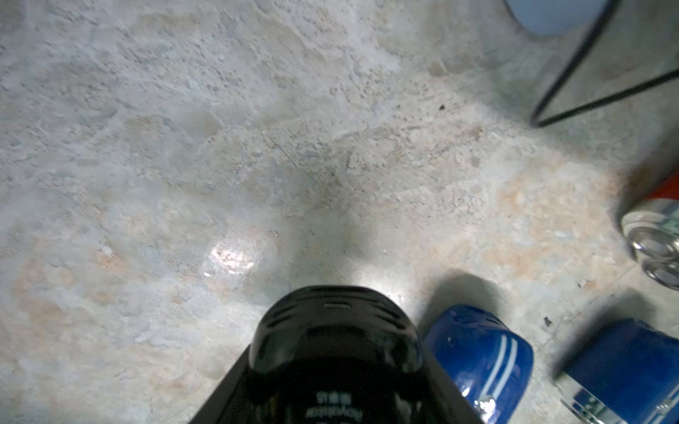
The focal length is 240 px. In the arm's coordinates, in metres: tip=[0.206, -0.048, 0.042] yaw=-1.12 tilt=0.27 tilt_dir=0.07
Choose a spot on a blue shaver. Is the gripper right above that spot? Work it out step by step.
Blue shaver: pixel (478, 352)
Going straight down, the gripper lands at: (328, 300)
Gap right in the image ≈ 0.075 m
Gap up in the image ≈ -0.020 m
Image right, in the arm's axes = (cos(yaw), sin(yaw)) = (cos(-1.12), sin(-1.12)) = (0.436, -0.900)
Image up, in the arm's axes = (-sin(yaw), cos(yaw)) = (0.900, 0.436)
Move = gap right * image right + gap up * image up = 0.075 * (0.436, -0.900) + (-0.020) * (0.900, 0.436) = (0.015, -0.076) m
Target = tip + move = (0.206, -0.048) + (0.015, -0.076) = (0.221, -0.124) m
Length of the move = sqrt(0.015^2 + (-0.076)^2) = 0.077 m
Lined up (within 0.02 m)? 0.077 >= 0.02, so no
